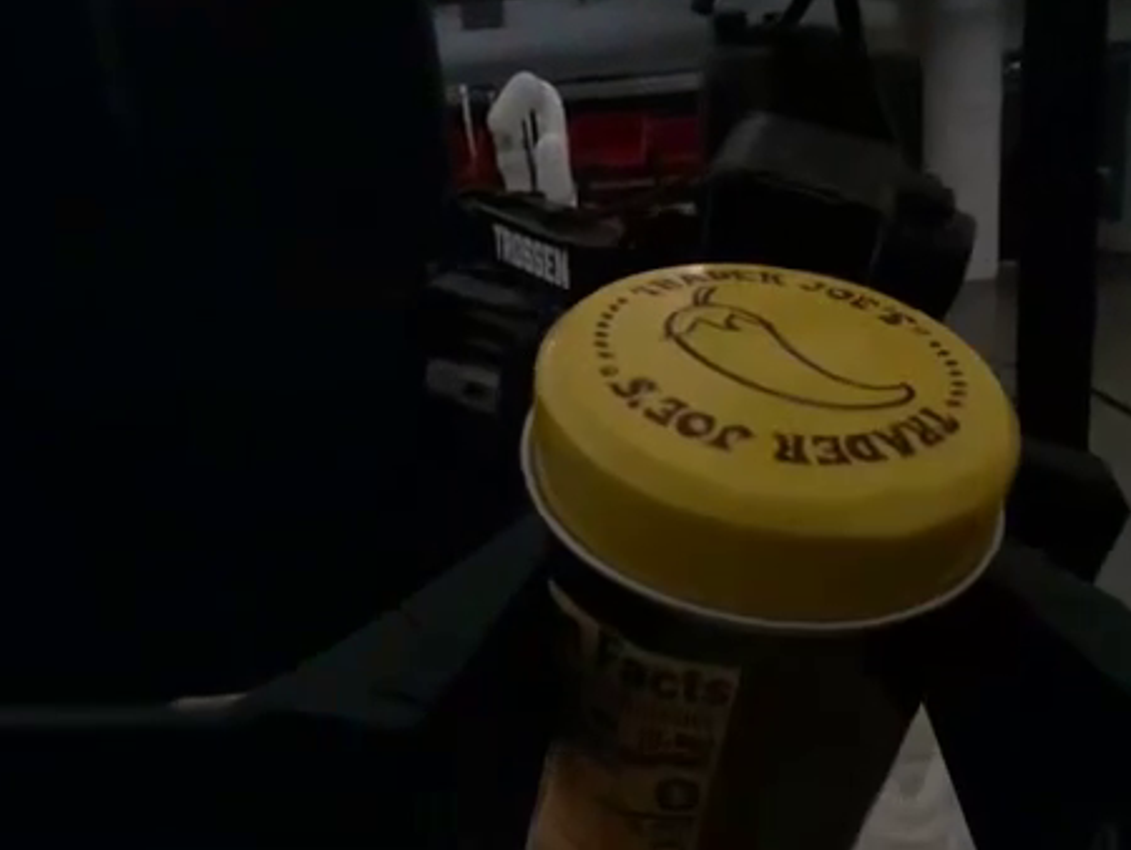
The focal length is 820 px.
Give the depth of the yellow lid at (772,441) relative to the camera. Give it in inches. It's roughly 2.8 inches from the lens.
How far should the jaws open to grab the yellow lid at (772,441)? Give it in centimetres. About 4.3 centimetres.
